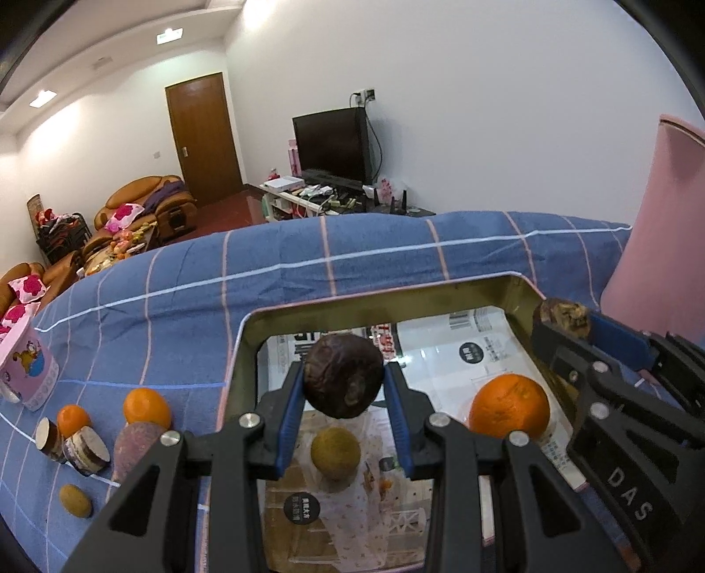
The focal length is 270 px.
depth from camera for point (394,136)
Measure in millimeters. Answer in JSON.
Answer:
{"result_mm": 1223}
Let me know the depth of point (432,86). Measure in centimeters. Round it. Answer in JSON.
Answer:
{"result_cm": 87}
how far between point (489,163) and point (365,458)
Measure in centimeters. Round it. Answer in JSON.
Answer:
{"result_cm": 115}
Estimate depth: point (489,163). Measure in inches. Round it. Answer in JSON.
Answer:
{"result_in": 35}
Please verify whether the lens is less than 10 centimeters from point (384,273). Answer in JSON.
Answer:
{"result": false}
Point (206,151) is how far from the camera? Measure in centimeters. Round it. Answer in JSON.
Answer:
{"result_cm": 321}
